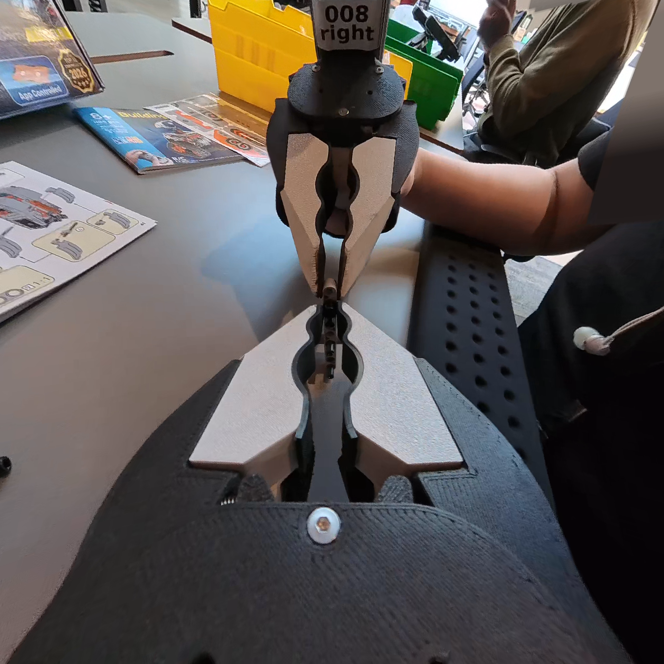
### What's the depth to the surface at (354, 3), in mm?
150

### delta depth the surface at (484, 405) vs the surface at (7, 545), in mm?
80

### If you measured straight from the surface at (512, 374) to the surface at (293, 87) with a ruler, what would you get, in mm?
251

